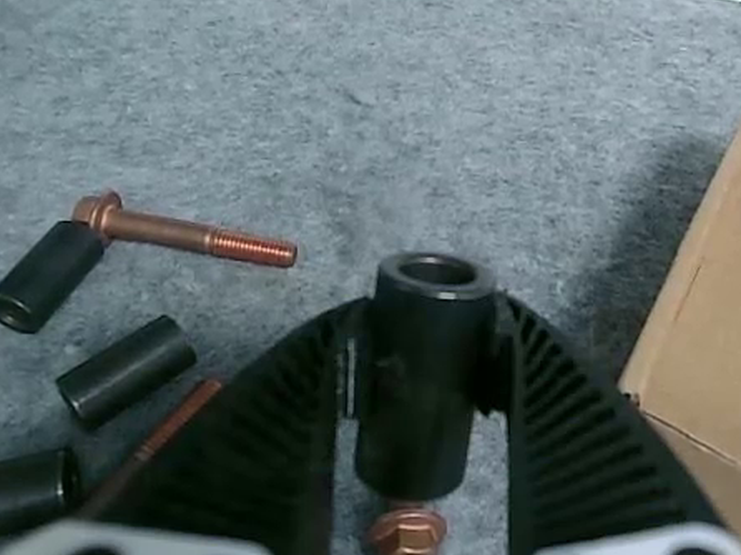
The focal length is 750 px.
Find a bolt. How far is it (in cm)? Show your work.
Location: (102, 211)
Opposite edges: (76, 206), (290, 267)
Size in the image = sqrt((290 - 76)**2 + (267 - 206)**2) = 223 px
True size ~ 7.5 cm
Depth = focal length * true size / size in the image = 750 * 7.5 / 223 = 25.2 cm
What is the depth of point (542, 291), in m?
0.261
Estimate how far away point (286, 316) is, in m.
0.243
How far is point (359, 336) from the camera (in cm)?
11.9
